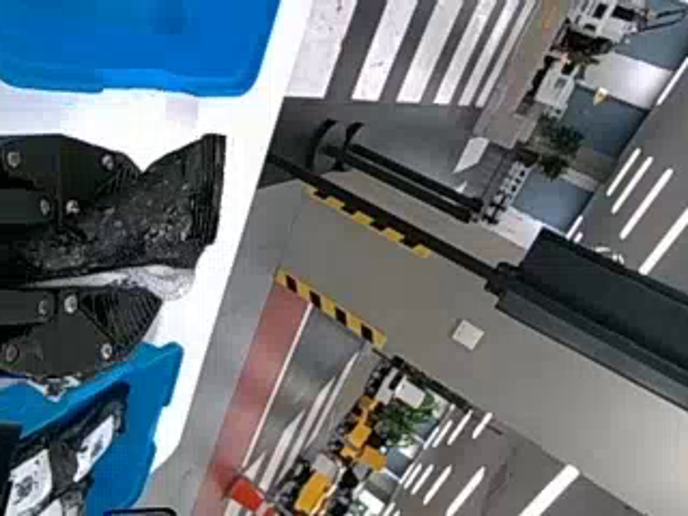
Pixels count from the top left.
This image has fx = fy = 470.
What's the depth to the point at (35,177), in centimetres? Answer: Approximately 16.2 cm.
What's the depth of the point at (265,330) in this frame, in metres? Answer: Approximately 3.438 m.
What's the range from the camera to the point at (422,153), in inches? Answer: Approximately 179.8 in.
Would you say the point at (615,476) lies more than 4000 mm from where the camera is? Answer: No.
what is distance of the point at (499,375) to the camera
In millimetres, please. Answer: Approximately 2448 mm.
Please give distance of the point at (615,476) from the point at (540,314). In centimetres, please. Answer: Approximately 129.3 cm.
